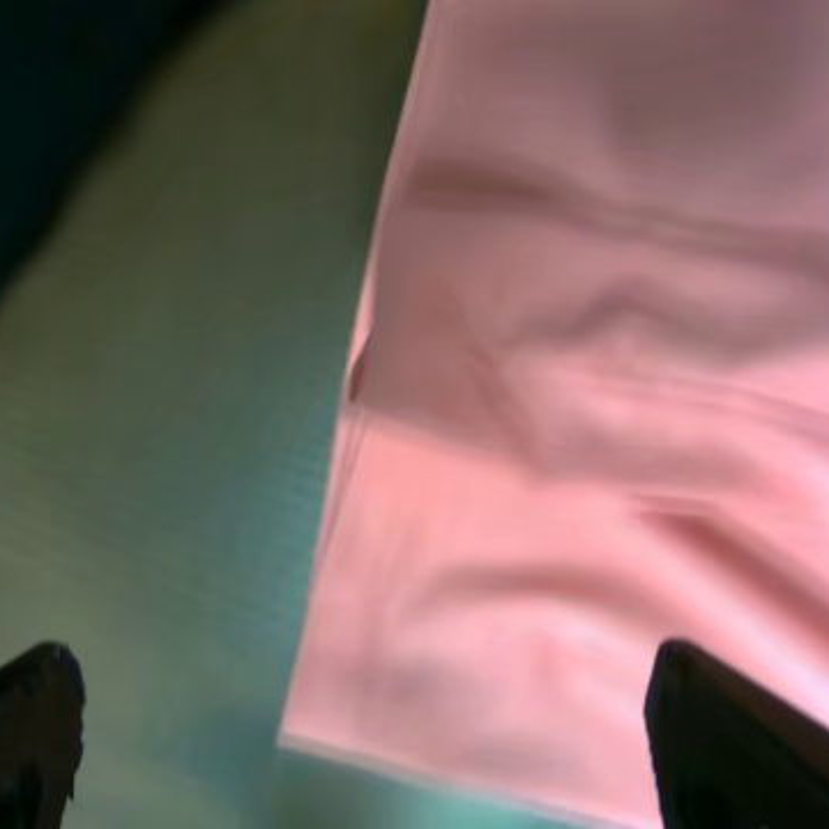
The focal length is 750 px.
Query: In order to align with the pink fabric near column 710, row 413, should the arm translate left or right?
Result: Easy: right.
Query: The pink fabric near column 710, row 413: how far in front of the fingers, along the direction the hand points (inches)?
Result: I'd say 3.1 inches.
